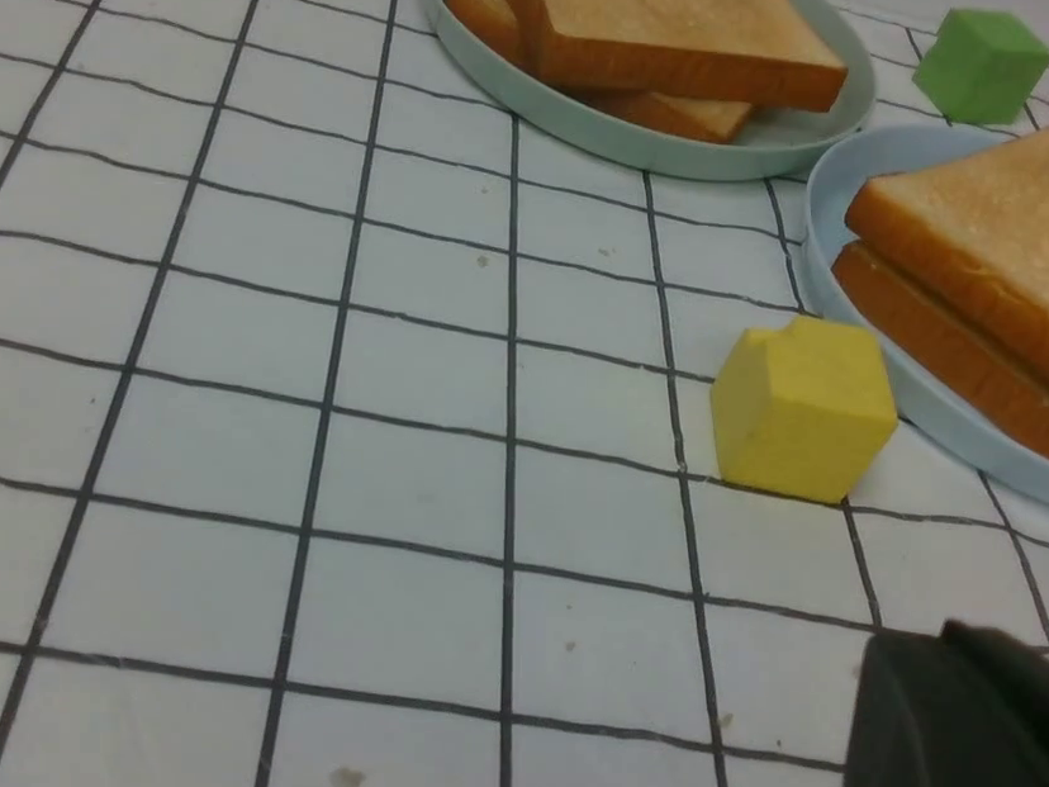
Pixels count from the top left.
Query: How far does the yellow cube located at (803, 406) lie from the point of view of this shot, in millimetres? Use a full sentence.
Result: From where the picture was taken, the yellow cube located at (803, 406) is about 283 mm away.
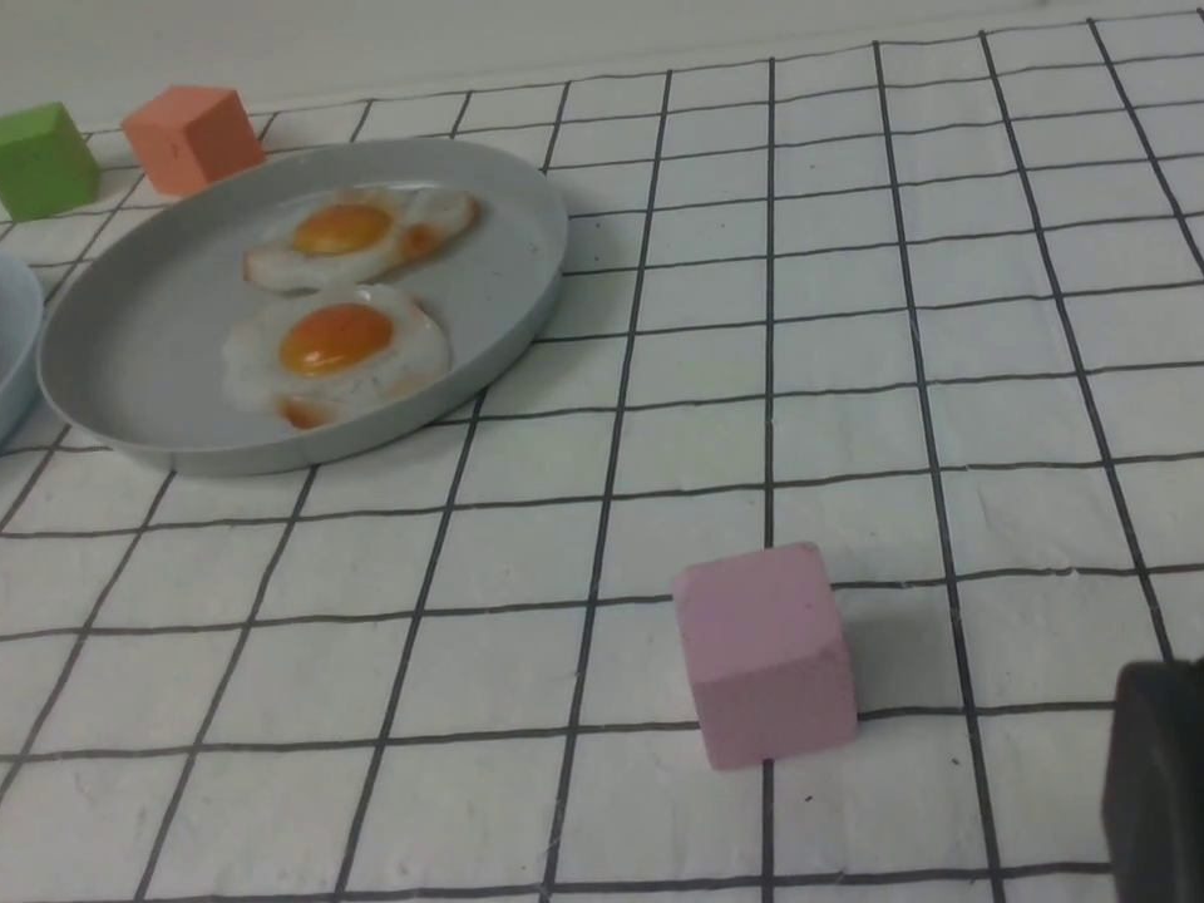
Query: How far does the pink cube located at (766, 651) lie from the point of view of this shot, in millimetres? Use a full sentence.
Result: From where the picture was taken, the pink cube located at (766, 651) is about 243 mm away.
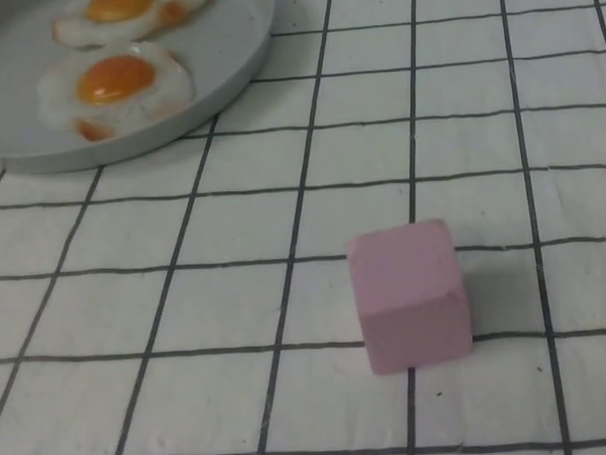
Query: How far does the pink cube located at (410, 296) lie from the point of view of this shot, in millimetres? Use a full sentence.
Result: From where the picture was taken, the pink cube located at (410, 296) is about 241 mm away.
